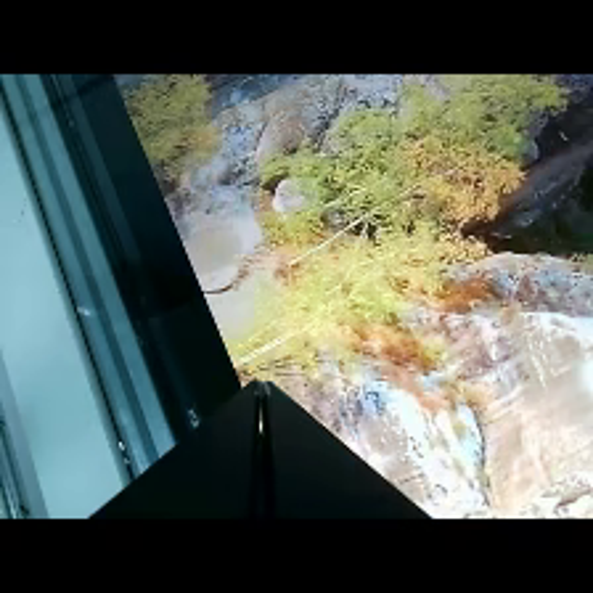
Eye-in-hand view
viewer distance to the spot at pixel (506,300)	416 millimetres
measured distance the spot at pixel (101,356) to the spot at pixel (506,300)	313 millimetres
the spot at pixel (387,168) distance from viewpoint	471 millimetres
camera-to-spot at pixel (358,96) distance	497 millimetres
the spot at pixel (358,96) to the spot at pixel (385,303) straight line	181 millimetres
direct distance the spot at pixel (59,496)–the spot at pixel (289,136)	341 millimetres
